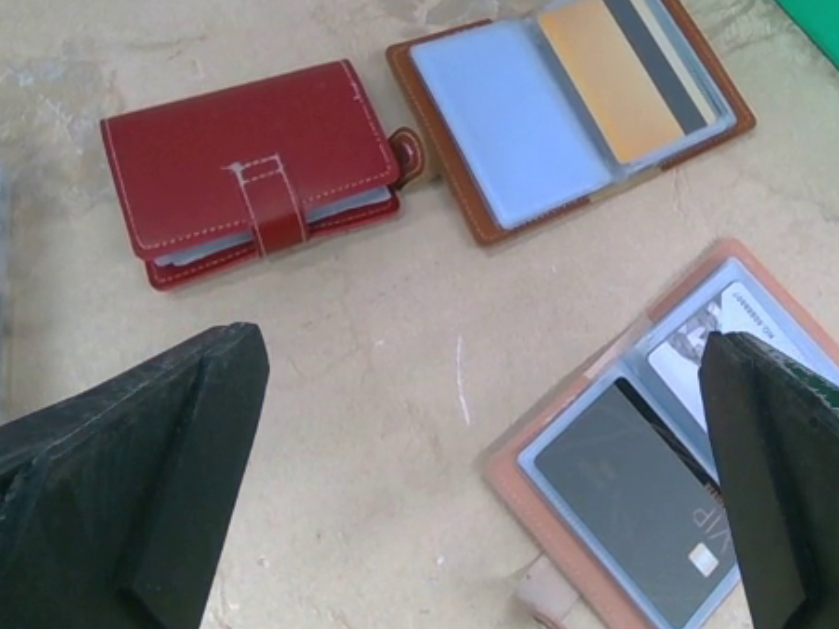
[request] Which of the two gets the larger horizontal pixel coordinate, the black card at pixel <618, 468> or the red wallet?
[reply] the black card
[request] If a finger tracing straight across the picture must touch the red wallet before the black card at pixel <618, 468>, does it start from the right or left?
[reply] left
